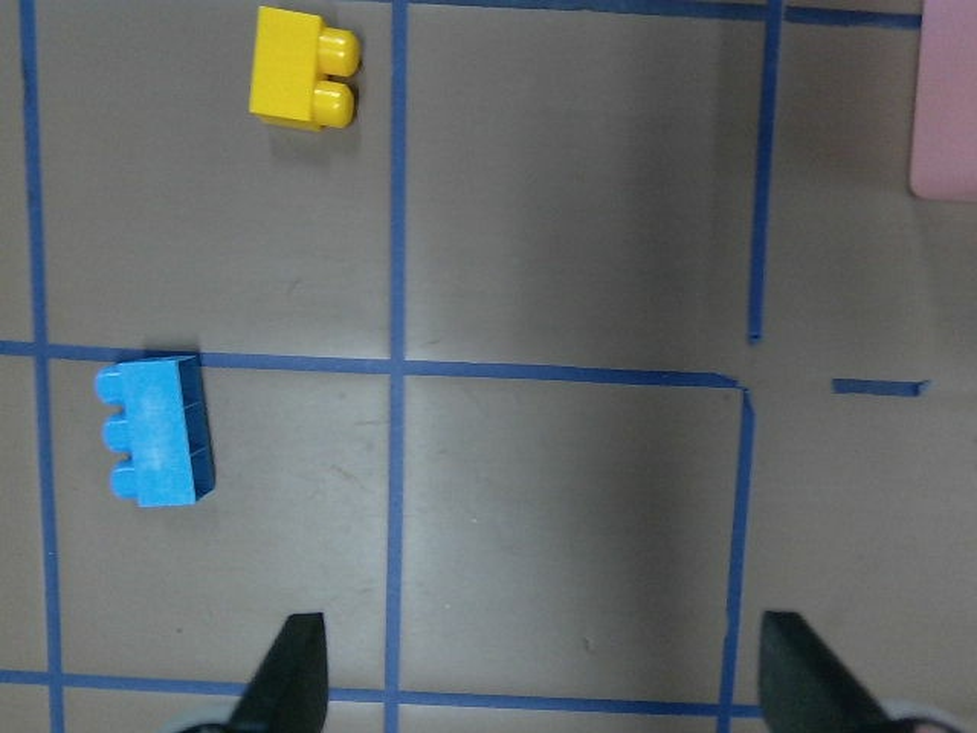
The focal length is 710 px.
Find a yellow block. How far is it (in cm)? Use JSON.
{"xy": [296, 49], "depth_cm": 42.6}
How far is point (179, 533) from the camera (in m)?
0.49
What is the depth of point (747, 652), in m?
0.51
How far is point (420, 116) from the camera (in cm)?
46.1
